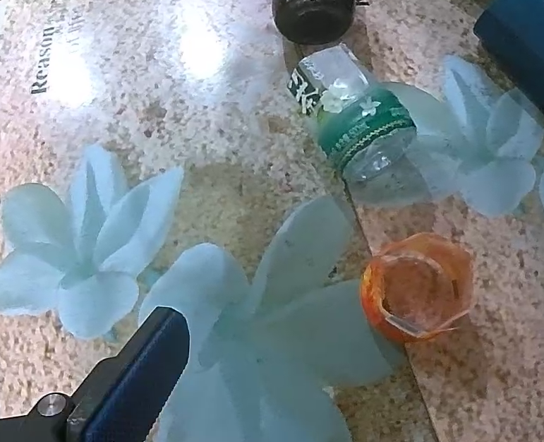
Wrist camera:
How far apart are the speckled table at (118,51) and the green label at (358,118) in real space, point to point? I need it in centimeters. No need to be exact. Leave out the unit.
25

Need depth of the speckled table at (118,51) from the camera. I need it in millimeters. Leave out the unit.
371

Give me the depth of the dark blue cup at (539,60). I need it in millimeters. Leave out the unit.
284

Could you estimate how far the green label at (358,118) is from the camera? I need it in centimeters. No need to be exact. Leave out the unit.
26

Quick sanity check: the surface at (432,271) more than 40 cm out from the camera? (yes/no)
No.

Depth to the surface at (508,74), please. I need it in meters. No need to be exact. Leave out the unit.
0.33

